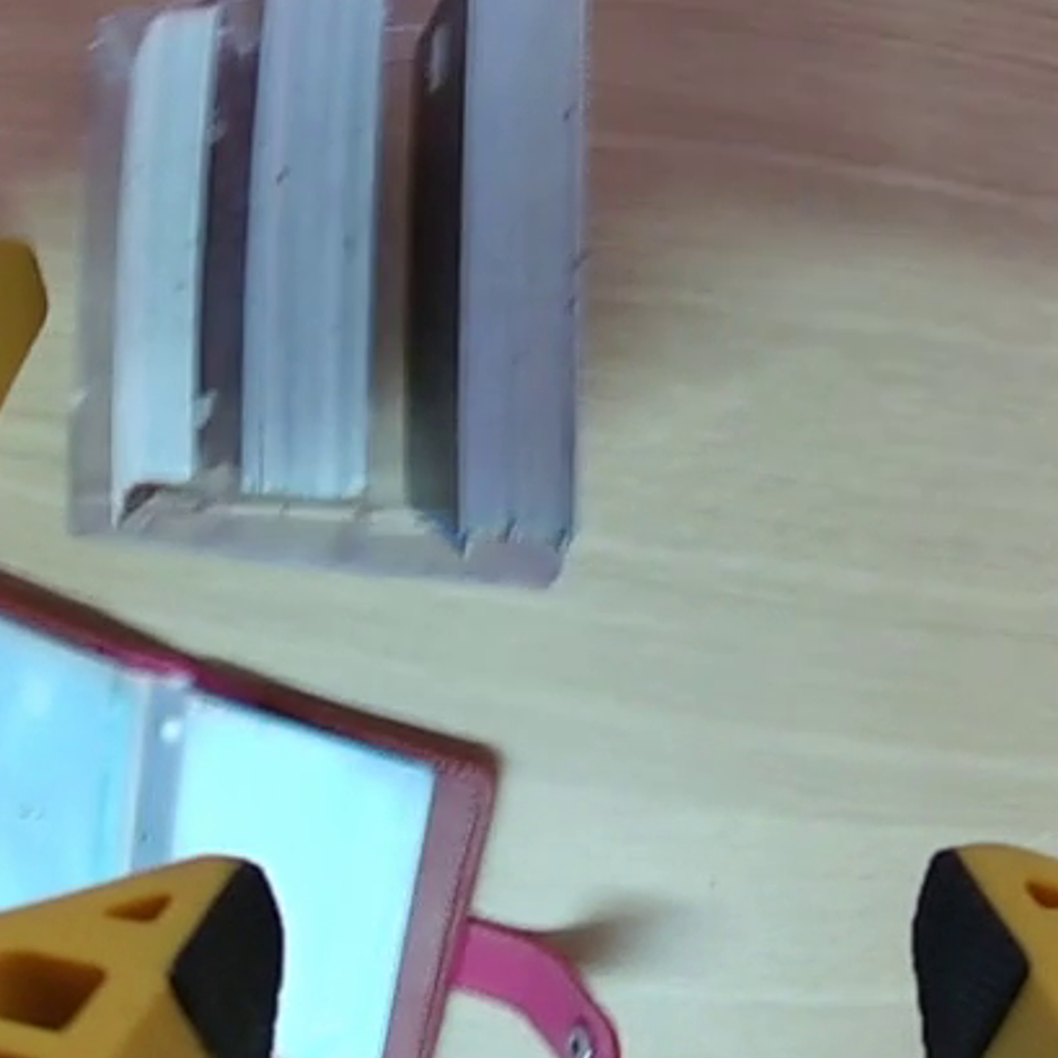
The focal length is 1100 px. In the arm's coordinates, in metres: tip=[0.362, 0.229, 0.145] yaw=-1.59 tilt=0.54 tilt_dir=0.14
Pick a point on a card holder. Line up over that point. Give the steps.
Card holder: at (91, 754)
Where the gripper would land: (655, 640)
Offset right in the picture ≈ -0.135 m
Offset up in the picture ≈ -0.035 m
Picture right, in the arm's axes = (cos(yaw), sin(yaw)) = (cos(-1.59), sin(-1.59)) = (-0.019, -1.000)
Picture up, in the arm's axes = (-sin(yaw), cos(yaw)) = (1.000, -0.019)
Move = offset right × picture right + offset up × picture up = -0.135 × (-0.019, -1.000) + (-0.035) × (1.000, -0.019) = (-0.032, 0.136) m
Goal = tip + move = (0.362, 0.229) + (-0.032, 0.136) = (0.330, 0.365) m
Distance to move = √((-0.032)² + 0.136²) = 0.140 m
Lined up already (within 0.02 m)? 0.140 ≥ 0.02, so no
